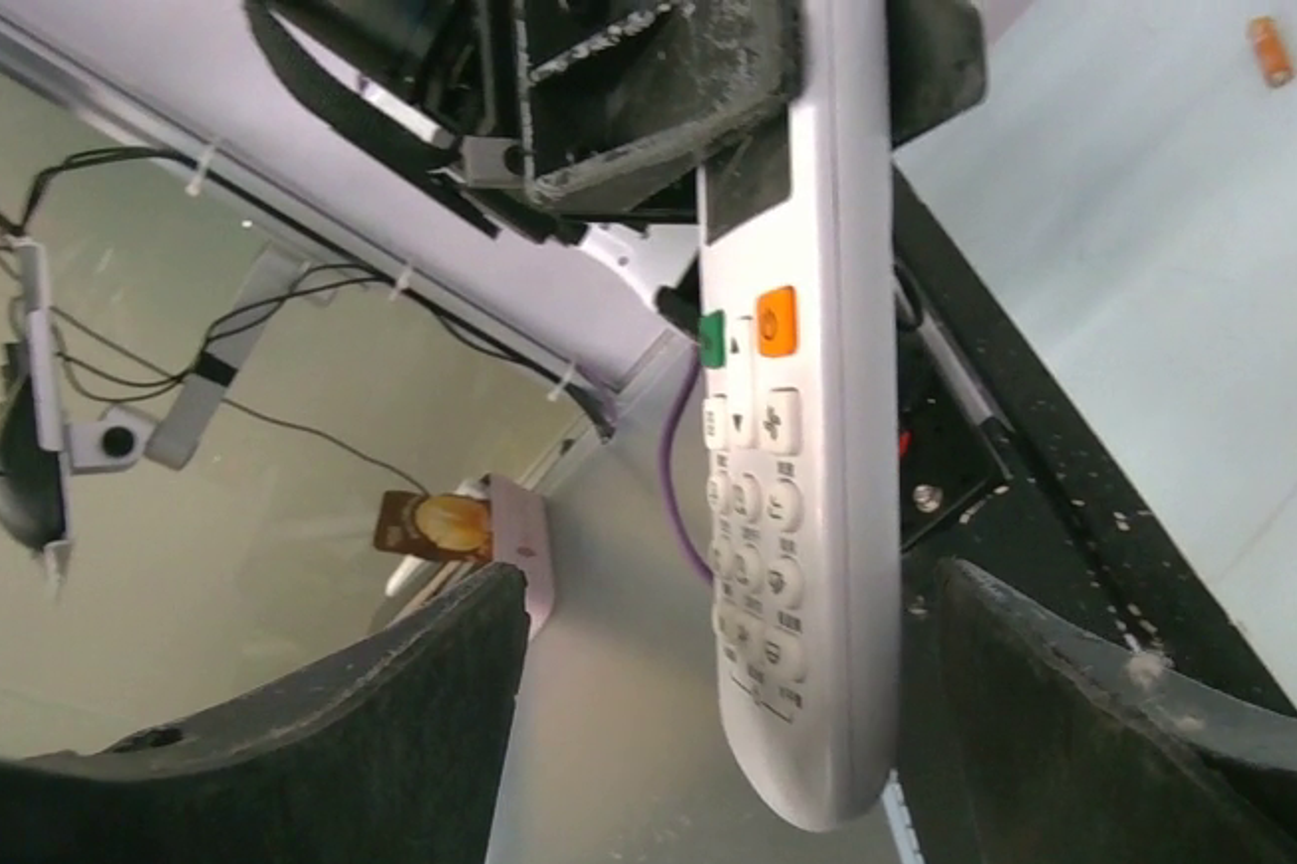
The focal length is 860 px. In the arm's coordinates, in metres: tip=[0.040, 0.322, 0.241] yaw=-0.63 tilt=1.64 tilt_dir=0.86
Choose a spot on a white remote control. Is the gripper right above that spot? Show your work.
White remote control: at (797, 217)
Where the gripper would land: (729, 578)
Gap right in the picture ≈ 0.052 m
Gap up in the picture ≈ 0.013 m
Picture right, in the arm's axes = (cos(yaw), sin(yaw)) = (cos(-0.63), sin(-0.63)) = (0.808, -0.589)
Picture up, in the arm's axes = (-sin(yaw), cos(yaw)) = (0.589, 0.808)
Move = gap right × picture right + gap up × picture up = 0.052 × (0.808, -0.589) + 0.013 × (0.589, 0.808) = (0.050, -0.020) m
Target = tip + move = (0.040, 0.322) + (0.050, -0.020) = (0.090, 0.302) m
Distance to move = √(0.050² + (-0.020)²) = 0.054 m
Lined up (within 0.02 m)? 0.054 ≥ 0.02, so no
